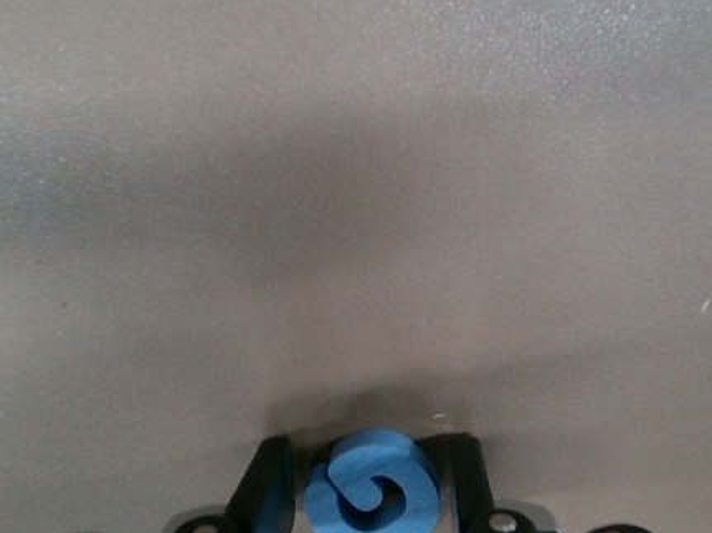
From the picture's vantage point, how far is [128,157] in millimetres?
140

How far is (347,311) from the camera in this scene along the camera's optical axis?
0.484ft

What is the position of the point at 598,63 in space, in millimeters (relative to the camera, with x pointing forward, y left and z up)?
(129, -51, 43)

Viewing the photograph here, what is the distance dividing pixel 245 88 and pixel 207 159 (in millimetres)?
17

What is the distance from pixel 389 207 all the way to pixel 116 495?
99 millimetres

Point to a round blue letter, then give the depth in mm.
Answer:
[374,502], 154 mm

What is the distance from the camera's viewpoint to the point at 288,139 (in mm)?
137

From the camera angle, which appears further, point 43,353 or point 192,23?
point 43,353

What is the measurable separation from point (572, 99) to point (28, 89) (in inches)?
4.50

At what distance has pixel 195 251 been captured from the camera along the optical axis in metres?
0.145

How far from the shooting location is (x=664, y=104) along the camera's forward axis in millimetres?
130

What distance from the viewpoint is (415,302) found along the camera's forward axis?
5.75 inches

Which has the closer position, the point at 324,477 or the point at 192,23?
the point at 192,23

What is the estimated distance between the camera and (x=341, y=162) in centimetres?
13.8

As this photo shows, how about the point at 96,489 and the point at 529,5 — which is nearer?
the point at 529,5

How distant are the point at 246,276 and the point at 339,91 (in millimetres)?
46

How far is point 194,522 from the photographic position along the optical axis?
0.121 m

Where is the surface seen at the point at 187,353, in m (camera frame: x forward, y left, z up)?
(0.153, 0.039, -0.020)
